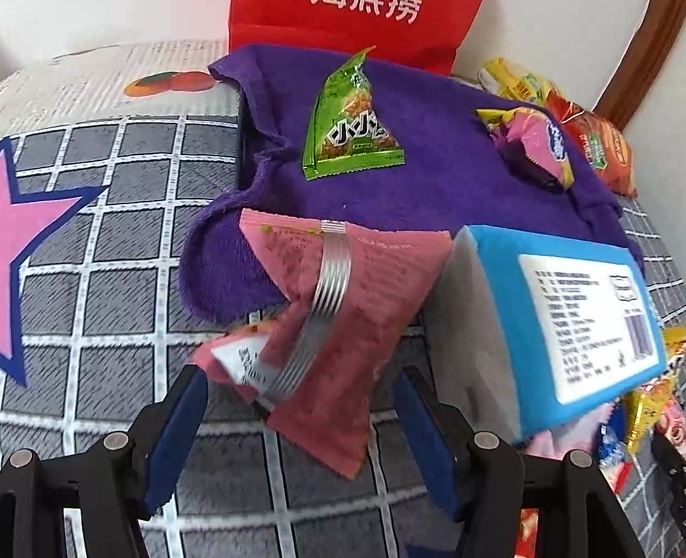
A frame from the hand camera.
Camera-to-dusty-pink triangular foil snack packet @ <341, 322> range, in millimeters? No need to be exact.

Roughly 109 mm

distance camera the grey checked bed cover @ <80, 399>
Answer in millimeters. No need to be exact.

Roughly 107 mm

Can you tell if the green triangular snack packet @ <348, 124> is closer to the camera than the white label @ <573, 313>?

No

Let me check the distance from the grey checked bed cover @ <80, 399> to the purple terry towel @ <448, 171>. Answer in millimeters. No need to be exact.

Roughly 268 mm

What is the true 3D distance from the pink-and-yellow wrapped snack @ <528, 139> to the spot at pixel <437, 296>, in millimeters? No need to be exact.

Roughly 169 mm

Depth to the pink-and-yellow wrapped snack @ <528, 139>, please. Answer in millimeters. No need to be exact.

Roughly 228 mm

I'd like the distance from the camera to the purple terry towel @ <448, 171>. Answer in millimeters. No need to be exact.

Roughly 247 mm

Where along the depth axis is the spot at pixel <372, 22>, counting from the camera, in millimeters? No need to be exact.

Roughly 247 mm

